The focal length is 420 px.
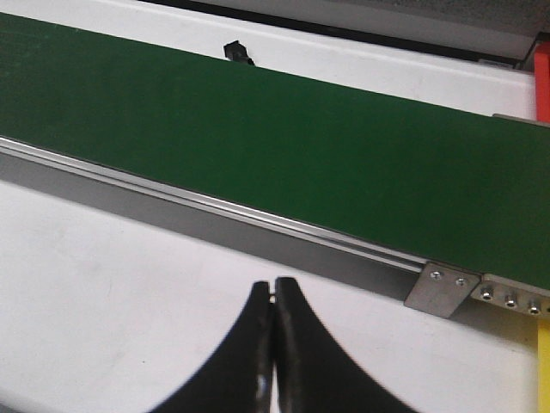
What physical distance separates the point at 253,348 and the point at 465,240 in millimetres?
236

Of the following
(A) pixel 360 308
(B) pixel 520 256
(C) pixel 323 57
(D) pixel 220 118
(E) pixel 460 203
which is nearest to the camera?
(B) pixel 520 256

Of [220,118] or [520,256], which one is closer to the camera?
[520,256]

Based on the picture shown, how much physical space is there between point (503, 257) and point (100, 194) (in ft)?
0.994

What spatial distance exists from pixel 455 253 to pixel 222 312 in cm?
17.2

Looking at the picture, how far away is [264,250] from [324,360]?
27.5 cm

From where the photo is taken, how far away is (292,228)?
0.294 metres

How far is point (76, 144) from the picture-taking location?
1.084 ft

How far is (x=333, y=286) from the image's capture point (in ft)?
1.097

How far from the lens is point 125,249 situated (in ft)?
1.166

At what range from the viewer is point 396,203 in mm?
296

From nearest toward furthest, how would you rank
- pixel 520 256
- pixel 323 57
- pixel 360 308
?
pixel 520 256
pixel 360 308
pixel 323 57

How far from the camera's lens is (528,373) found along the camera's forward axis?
29.6cm

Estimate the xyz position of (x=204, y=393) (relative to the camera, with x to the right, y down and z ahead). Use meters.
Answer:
(-0.010, 0.030, 0.066)

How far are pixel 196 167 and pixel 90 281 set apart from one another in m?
0.127

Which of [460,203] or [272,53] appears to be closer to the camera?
[460,203]

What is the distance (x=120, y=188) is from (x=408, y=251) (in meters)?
0.218

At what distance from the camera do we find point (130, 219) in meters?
0.373

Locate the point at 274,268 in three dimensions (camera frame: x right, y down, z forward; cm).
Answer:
(0.2, 5.8, 34.5)

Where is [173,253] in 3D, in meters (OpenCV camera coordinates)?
(-0.083, 0.047, 0.353)

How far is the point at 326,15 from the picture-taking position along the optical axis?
0.522m

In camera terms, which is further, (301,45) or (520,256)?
(301,45)

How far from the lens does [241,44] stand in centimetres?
52.7
